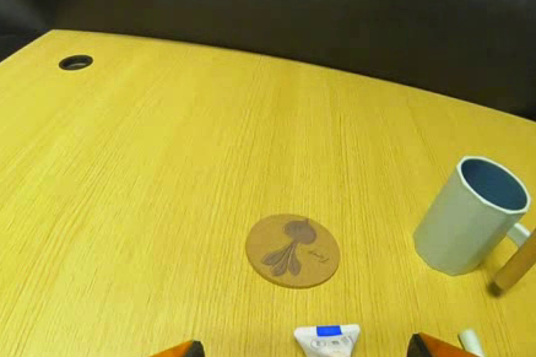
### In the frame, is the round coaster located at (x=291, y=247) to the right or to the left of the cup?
Left

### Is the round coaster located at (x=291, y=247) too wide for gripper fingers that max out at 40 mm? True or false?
True

